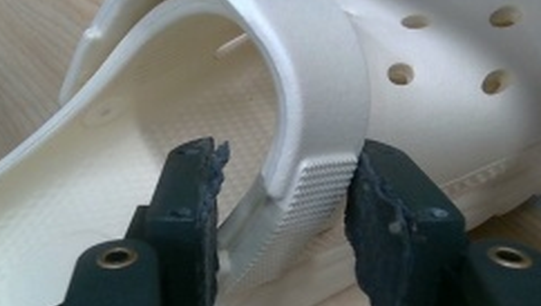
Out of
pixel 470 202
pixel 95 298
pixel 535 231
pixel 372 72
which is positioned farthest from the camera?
pixel 535 231

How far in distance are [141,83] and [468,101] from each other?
9.4 centimetres

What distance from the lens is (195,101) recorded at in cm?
16.2

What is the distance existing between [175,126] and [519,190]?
0.117m

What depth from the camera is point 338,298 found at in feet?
0.574

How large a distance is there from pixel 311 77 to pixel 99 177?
0.325 ft

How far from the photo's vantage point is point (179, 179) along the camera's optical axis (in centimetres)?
8.6

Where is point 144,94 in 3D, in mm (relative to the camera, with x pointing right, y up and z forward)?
(-41, 19, 156)

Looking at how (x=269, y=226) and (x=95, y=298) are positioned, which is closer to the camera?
(x=95, y=298)

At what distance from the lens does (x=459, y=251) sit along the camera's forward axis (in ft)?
0.243

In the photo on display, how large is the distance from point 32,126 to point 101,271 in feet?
0.655

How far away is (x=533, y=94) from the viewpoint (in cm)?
12.3

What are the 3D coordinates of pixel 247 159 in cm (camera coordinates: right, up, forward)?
(-0.8, -0.2, 16.3)

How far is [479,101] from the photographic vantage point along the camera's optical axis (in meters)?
0.120

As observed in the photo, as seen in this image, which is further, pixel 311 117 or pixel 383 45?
pixel 383 45

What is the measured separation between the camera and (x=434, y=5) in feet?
0.464

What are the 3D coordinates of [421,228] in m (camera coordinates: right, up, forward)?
(0.022, -0.011, 0.073)

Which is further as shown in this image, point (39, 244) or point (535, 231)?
point (535, 231)

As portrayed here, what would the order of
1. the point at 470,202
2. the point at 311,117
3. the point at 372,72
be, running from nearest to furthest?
the point at 311,117, the point at 372,72, the point at 470,202

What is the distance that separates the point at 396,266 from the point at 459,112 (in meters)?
0.055

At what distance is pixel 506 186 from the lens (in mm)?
151

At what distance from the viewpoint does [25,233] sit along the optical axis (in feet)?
0.512
